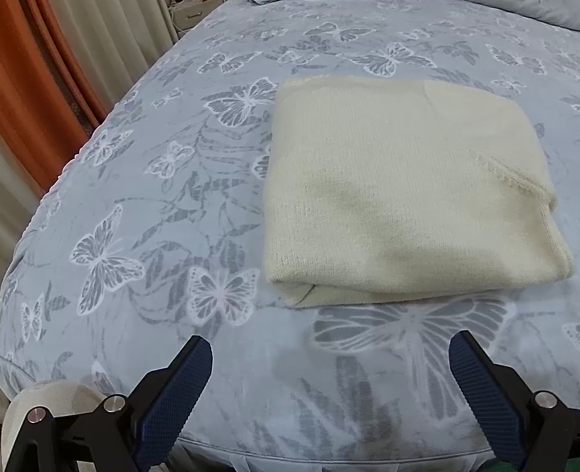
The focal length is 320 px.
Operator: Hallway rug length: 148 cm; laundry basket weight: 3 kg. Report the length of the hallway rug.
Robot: The hallway rug is 148 cm long.
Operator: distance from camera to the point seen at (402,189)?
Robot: 21.3 cm
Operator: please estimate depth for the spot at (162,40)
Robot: 154.9 cm
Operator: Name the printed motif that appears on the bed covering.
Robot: Butterflies and leaves
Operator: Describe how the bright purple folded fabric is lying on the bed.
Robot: The folded fabric is cream rather than bright purple, and it lies flat on the bed.
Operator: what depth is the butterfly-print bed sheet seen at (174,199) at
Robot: 34.4 cm
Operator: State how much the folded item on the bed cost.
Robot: I can't tell what it cost from the photo.
